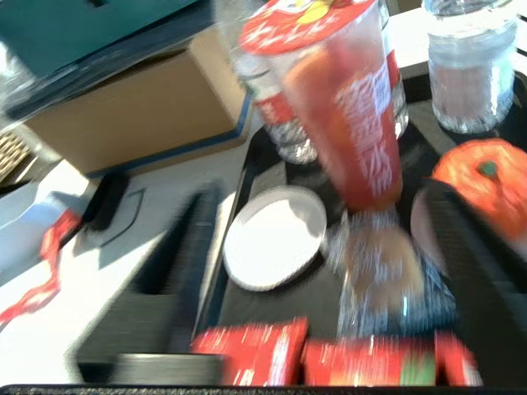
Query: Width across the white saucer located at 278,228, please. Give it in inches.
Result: approximately 4.5 inches
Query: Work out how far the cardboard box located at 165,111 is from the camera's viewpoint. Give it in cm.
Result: approximately 44.8 centimeters
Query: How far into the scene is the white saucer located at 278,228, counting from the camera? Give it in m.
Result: approximately 0.357 meters
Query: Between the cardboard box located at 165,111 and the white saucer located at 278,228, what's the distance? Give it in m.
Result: approximately 0.222 meters
